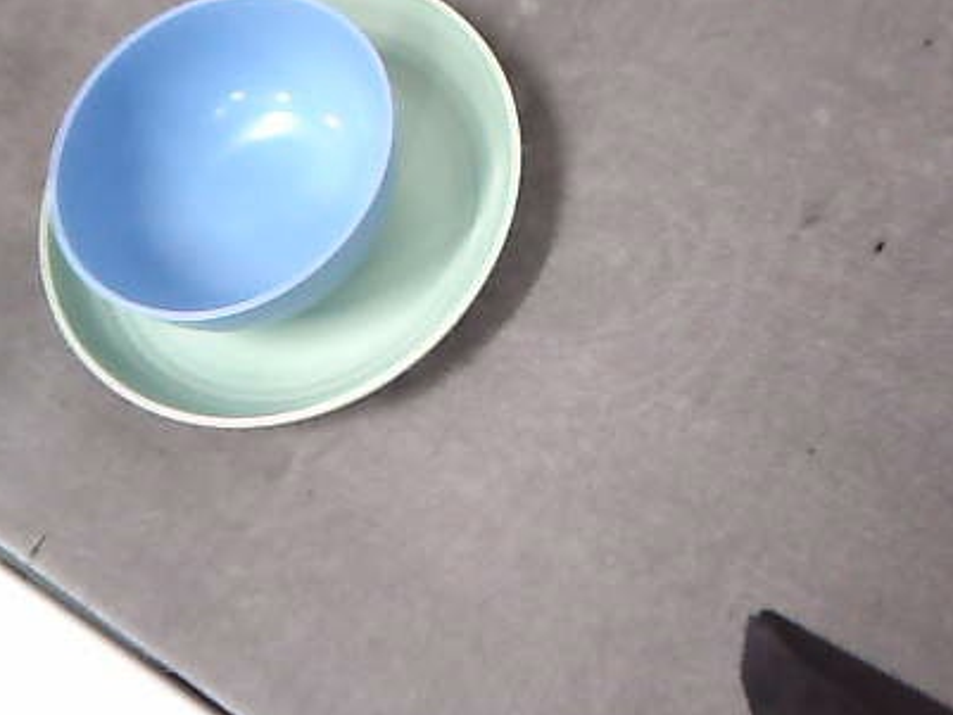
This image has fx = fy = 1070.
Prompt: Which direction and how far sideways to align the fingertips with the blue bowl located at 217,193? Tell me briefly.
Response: 5.4 centimetres to the left, roughly.

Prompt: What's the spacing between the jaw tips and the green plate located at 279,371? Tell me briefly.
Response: Around 29.4 centimetres to the green plate located at 279,371.

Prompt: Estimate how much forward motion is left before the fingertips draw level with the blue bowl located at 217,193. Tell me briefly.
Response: Approximately 33.4 centimetres.

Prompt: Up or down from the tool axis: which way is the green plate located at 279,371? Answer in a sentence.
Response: For pointing at the green plate located at 279,371, the required vertical shift in the end effector's frame is down.

